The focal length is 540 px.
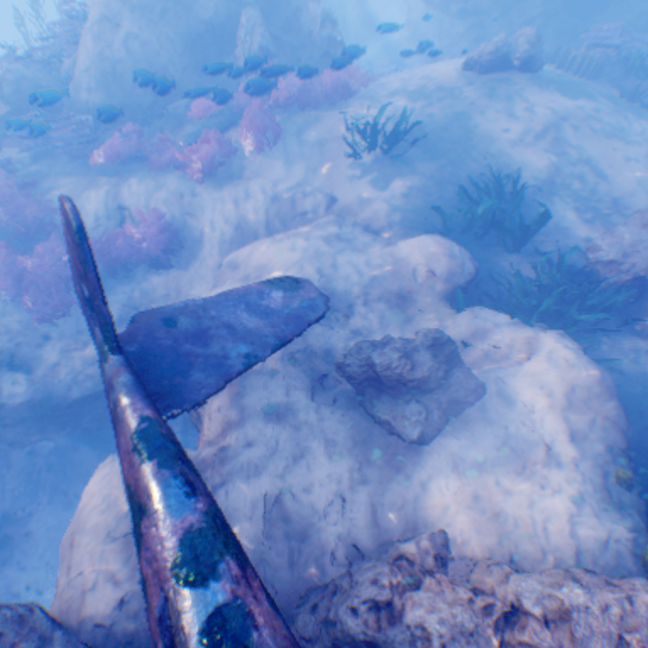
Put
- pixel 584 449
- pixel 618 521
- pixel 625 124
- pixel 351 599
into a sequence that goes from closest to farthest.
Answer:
pixel 351 599 → pixel 618 521 → pixel 584 449 → pixel 625 124

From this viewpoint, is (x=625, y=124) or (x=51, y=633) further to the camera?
(x=625, y=124)

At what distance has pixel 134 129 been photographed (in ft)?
44.8

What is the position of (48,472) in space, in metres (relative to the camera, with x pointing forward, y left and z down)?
(13.79, 7.40, 3.97)

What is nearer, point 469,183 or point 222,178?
point 469,183

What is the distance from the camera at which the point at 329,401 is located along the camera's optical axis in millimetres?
7179

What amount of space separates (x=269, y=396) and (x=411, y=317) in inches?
126

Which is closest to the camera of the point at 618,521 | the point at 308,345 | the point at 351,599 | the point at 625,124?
the point at 351,599

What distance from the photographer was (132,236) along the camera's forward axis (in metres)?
12.6

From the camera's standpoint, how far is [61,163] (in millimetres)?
14365

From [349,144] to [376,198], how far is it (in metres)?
1.58

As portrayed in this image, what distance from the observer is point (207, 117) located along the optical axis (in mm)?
14682

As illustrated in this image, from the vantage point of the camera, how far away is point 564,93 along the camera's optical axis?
13.6 metres

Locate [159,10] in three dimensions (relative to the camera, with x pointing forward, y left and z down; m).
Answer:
(15.65, 4.93, -9.33)

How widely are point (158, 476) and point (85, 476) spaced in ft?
40.6

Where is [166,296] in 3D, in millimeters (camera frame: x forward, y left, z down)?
(12240, 3689, -641)

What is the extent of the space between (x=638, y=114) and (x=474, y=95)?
4.21 meters

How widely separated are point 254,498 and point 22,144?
13245 millimetres

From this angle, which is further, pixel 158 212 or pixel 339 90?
pixel 339 90

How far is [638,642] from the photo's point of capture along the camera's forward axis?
3.78m

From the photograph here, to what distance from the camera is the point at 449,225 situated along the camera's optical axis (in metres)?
11.0

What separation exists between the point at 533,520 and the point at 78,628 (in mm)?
4395

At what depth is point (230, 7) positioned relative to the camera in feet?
54.6
